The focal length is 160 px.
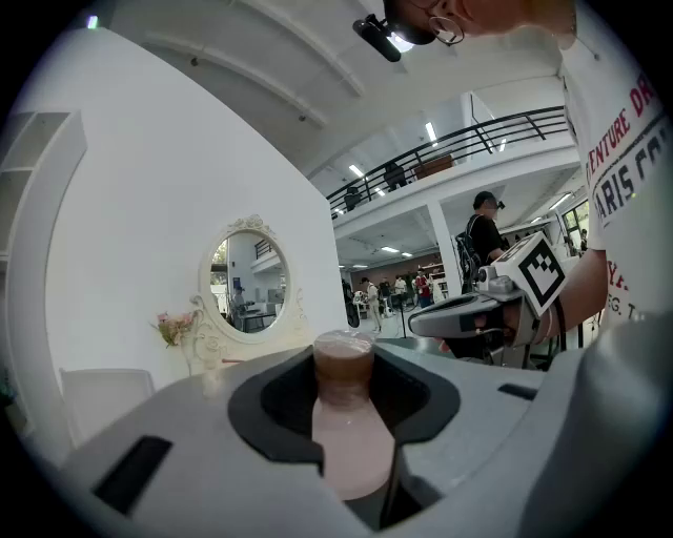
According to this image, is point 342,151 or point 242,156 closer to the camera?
point 242,156

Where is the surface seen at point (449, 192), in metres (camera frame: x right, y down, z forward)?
(1.961, -1.322, 2.312)

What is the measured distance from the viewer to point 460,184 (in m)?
2.189

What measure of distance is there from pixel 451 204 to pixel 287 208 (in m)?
3.113

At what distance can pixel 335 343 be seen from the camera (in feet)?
0.317

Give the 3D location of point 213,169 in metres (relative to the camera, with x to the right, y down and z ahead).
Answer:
(-0.726, -0.576, 0.703)

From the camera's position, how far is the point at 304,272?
44.00 inches

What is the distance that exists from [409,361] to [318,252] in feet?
4.093

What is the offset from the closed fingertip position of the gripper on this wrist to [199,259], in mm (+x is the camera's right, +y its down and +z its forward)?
(-663, -95, 502)

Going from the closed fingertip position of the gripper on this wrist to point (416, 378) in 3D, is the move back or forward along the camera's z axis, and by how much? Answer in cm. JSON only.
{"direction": "back", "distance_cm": 4.8}

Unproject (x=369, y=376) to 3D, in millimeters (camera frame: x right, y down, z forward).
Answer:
(21, 73, 93)

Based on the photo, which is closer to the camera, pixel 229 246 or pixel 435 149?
pixel 229 246

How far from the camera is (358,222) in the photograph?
142.92 inches

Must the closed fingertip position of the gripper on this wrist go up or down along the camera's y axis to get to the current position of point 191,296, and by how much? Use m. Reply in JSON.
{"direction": "down", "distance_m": 0.078}

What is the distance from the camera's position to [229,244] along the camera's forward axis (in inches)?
30.77

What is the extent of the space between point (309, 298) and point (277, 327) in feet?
1.037

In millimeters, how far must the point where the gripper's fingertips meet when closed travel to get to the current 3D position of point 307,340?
1016

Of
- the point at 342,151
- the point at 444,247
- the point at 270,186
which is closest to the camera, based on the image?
the point at 270,186

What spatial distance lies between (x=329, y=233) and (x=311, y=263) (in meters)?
0.436

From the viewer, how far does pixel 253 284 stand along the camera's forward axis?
0.859m

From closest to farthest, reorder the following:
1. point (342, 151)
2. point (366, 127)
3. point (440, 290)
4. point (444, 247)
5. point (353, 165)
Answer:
point (444, 247), point (440, 290), point (366, 127), point (342, 151), point (353, 165)

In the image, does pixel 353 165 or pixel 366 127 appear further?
pixel 353 165

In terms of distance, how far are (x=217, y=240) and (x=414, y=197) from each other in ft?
10.417

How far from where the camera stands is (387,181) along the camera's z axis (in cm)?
346.5

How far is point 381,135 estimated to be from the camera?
3735mm

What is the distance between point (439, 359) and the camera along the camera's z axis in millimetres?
71

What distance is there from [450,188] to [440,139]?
1.272 m
